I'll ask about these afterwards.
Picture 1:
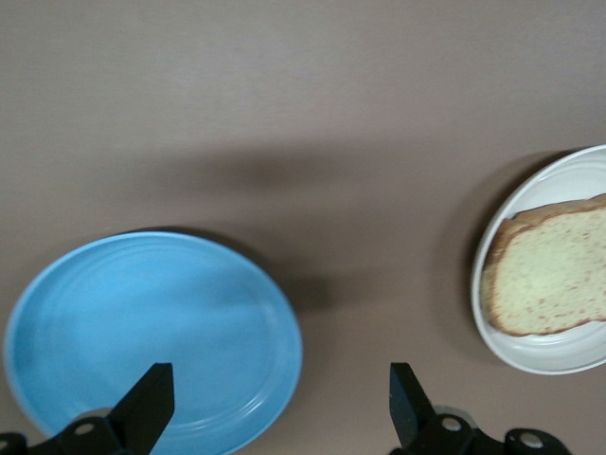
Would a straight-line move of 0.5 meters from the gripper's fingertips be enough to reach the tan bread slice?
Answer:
Yes
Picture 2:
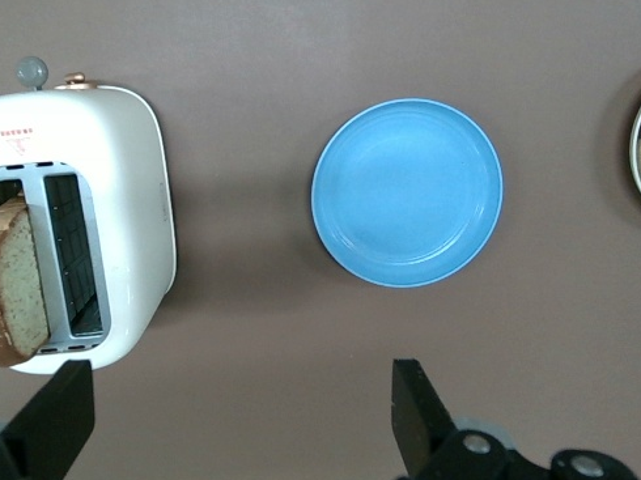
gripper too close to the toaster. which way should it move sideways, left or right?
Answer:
right
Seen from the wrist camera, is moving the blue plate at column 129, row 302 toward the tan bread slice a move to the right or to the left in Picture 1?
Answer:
right
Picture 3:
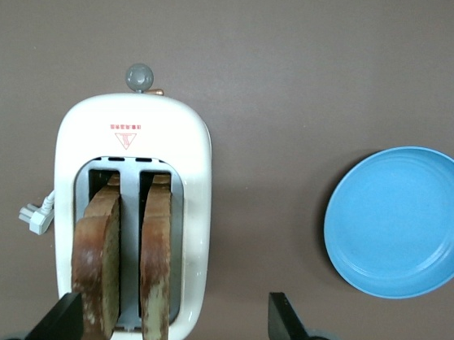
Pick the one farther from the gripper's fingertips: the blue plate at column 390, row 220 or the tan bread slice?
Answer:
blue plate
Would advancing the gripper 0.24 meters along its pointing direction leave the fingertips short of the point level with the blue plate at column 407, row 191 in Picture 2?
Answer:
Yes
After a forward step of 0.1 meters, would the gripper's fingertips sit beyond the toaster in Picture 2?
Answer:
No
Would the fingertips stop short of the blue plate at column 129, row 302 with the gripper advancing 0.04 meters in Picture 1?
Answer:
Yes
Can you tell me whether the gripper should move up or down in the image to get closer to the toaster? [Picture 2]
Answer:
up
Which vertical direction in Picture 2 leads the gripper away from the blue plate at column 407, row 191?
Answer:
down
